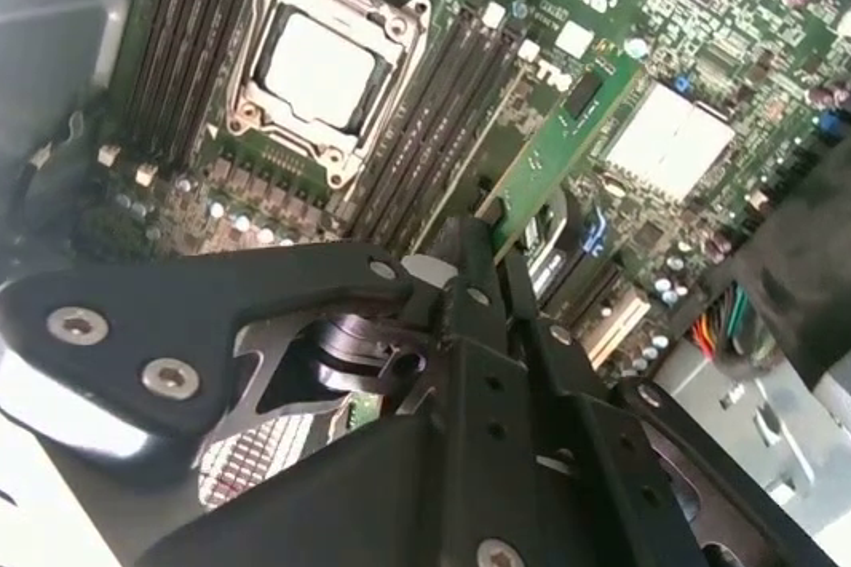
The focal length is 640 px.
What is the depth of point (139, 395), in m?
0.070
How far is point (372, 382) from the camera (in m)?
0.116
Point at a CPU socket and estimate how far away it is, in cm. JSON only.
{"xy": [329, 58], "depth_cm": 29.1}
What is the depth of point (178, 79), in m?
0.306
